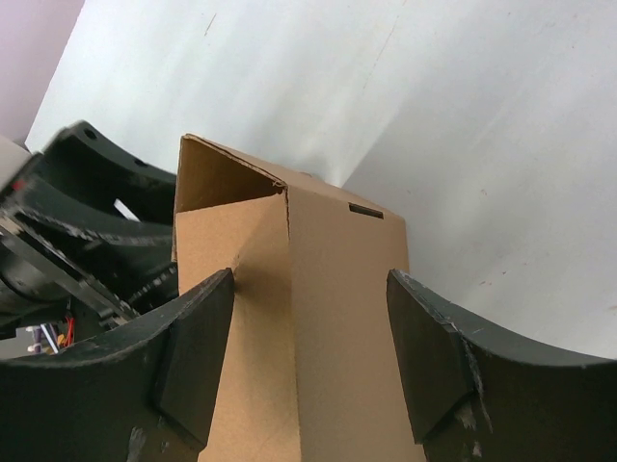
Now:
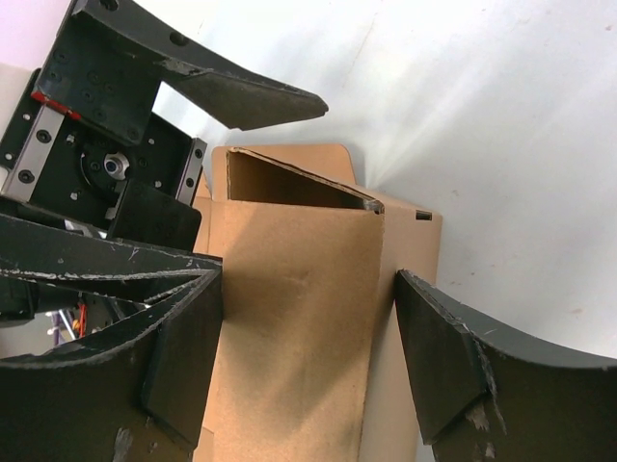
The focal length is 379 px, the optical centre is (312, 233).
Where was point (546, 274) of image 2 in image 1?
[582, 274]
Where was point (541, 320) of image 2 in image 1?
[578, 320]
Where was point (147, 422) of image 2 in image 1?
on the gripper
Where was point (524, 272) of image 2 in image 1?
[559, 272]
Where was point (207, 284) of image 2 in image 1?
on the gripper
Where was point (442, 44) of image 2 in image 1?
[468, 47]
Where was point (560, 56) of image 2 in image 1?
[590, 58]
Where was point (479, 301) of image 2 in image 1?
[513, 303]
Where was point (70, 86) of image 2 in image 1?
moved
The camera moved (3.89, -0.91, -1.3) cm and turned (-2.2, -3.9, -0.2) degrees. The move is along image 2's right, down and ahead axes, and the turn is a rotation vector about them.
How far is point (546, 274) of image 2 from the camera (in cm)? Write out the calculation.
Match in image 1: (582, 274)
Lens distortion: small
Corrected for the turn = (582, 274) rotated by (2.2, 3.9, 0.2) degrees = (622, 262)
Disparity in x = 622 - 546 = 76 px
Pixels from centre = 622 - 312 = 310 px
Depth = (focal length · move right - pixels from centre · move ahead) / disparity = (379 · 3.89 - 310 · (-1.3)) / 76 = (1474.31 - (-403)) / 76 = 1877.31 / 76 = 24.7 cm
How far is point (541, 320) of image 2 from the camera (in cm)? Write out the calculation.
Match in image 1: (578, 320)
Lens distortion: small
Corrected for the turn = (578, 320) rotated by (2.2, 3.9, 0.2) degrees = (616, 310)
Disparity in x = 616 - 541 = 75 px
Pixels from centre = 616 - 312 = 304 px
Depth = (focal length · move right - pixels from centre · move ahead) / disparity = (379 · 3.89 - 304 · (-1.3)) / 75 = (1474.31 - (-395.2)) / 75 = 1869.51 / 75 = 24.9 cm
